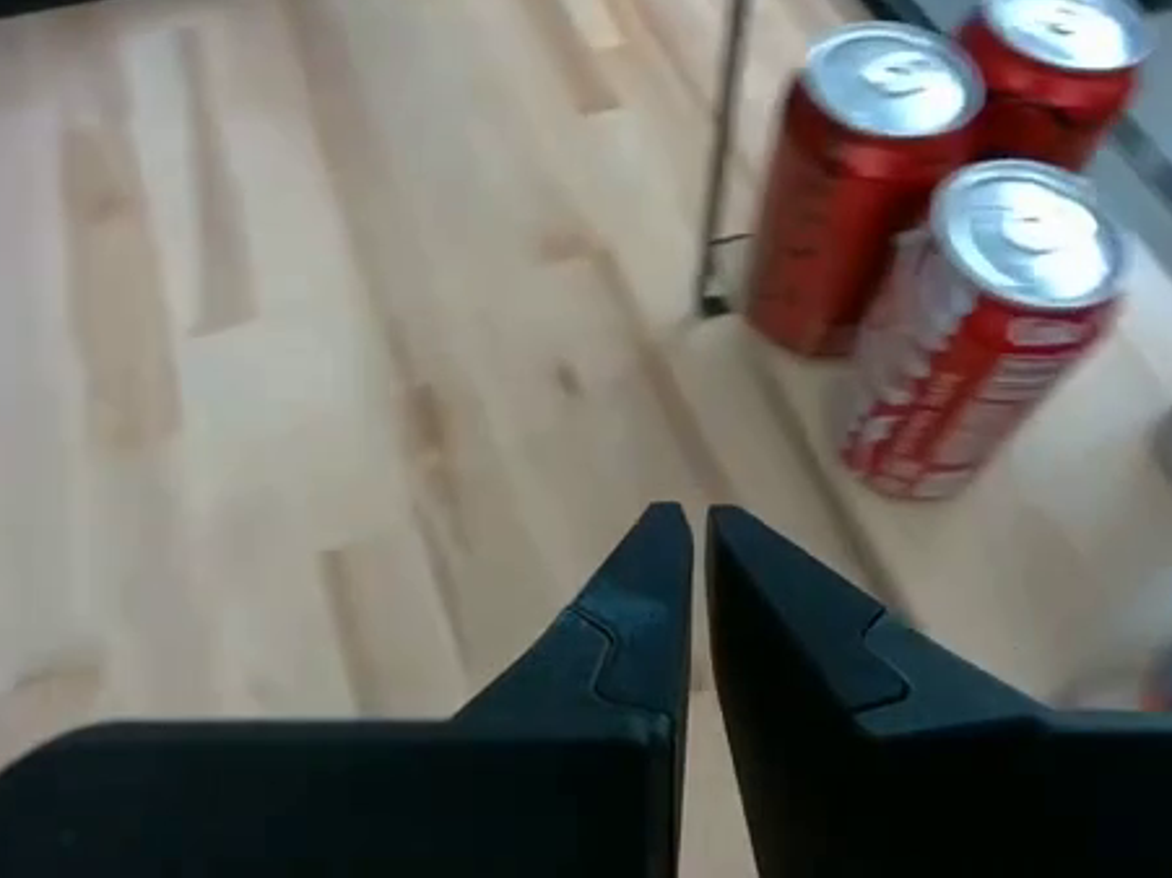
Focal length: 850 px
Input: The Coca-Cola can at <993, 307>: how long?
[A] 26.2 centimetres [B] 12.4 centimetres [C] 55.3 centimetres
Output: [B] 12.4 centimetres
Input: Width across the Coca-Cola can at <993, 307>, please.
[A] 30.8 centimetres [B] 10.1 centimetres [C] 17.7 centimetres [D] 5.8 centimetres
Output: [D] 5.8 centimetres
